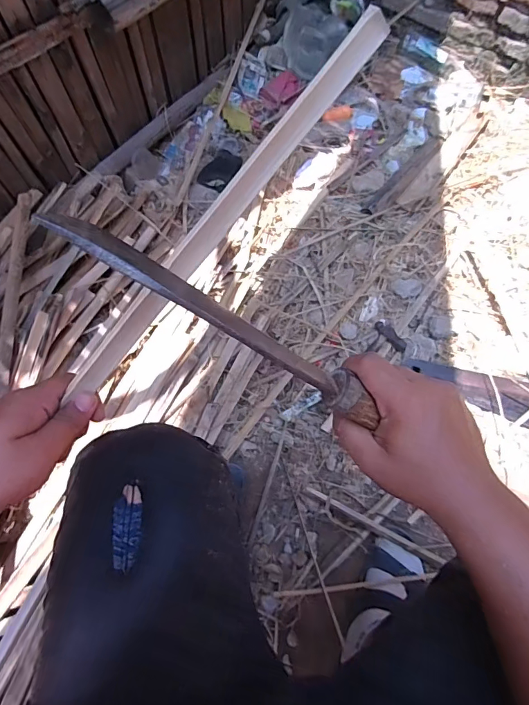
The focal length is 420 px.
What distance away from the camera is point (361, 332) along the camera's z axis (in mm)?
884

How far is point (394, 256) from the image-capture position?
940mm

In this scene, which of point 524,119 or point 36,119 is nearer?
point 36,119

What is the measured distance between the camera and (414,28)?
1177 millimetres

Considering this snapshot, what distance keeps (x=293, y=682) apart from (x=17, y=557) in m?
0.544

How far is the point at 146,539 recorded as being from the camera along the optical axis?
38.0 cm

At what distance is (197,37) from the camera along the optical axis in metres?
1.045

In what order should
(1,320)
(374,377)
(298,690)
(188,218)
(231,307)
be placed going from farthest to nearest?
(188,218) > (231,307) > (1,320) > (298,690) > (374,377)

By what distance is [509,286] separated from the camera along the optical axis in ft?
2.974

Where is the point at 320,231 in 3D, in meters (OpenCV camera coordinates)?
(0.129, -0.280, 0.969)

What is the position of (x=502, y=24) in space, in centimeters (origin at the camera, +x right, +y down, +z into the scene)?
(61.3, -84.5, 105.6)

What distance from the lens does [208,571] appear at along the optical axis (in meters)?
0.392

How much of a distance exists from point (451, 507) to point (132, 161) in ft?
3.346

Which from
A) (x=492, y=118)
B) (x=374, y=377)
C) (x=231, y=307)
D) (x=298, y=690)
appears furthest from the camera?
(x=492, y=118)

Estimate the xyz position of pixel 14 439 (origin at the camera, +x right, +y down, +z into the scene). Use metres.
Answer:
(-0.177, 0.061, 0.305)

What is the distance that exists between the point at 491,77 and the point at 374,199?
564 millimetres

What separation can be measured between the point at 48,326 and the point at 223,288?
34.2 cm

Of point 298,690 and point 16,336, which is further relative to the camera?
point 16,336

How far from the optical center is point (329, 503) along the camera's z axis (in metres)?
0.753

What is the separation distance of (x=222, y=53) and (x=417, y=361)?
981mm

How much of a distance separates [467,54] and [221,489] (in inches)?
53.02

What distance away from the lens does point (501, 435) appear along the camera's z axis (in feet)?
2.604

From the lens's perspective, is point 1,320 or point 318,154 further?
point 318,154
